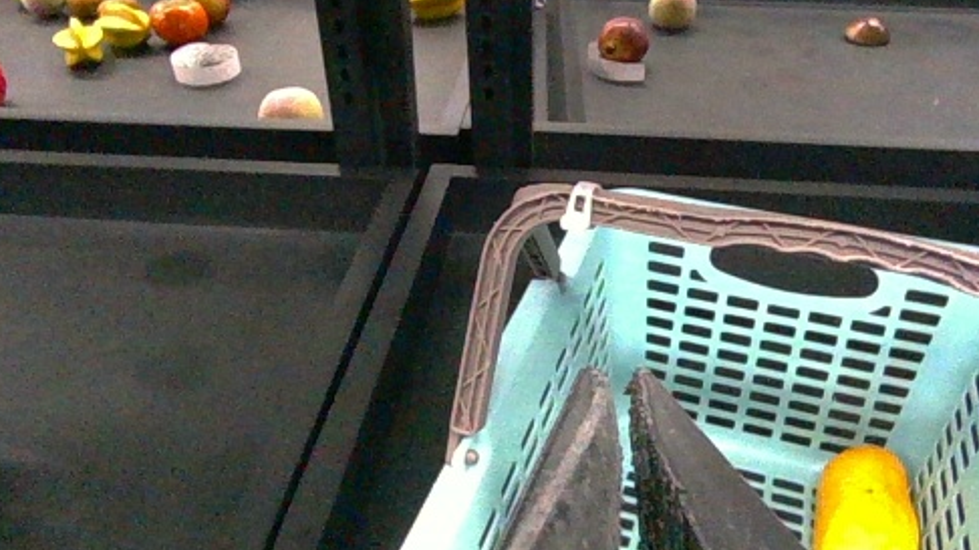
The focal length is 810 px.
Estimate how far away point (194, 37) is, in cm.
134.3
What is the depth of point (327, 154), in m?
0.899
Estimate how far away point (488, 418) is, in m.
0.362
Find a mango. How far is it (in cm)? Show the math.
Position in the image: (869, 522)
Edge pixels: (812, 526), (919, 526)
Apparent span = 919 − 812 = 107 px
Actual span ≈ 6.3 cm
Depth = focal length × actual span ÷ apparent span = 810 × 6.3 ÷ 107 = 47.7 cm
